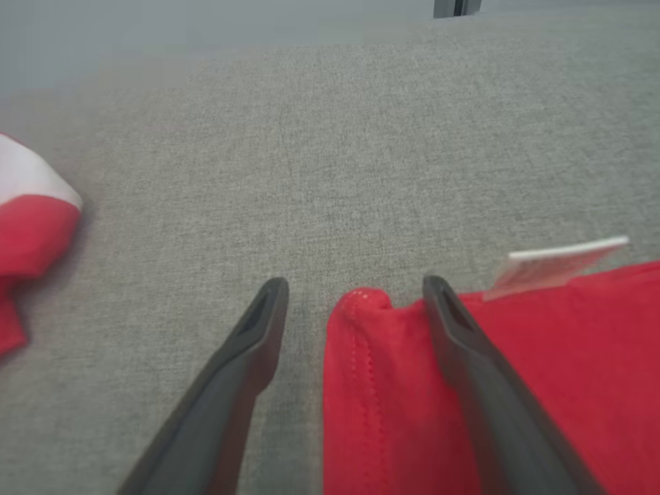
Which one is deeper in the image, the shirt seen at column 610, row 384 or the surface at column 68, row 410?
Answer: The more distant is the surface at column 68, row 410.
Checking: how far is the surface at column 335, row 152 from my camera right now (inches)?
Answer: Close to 6.3 in.
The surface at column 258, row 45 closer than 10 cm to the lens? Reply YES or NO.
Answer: NO
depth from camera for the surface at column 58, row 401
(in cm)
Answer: Its depth is about 11.7 cm.
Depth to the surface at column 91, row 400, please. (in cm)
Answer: 11.5 cm, roughly.
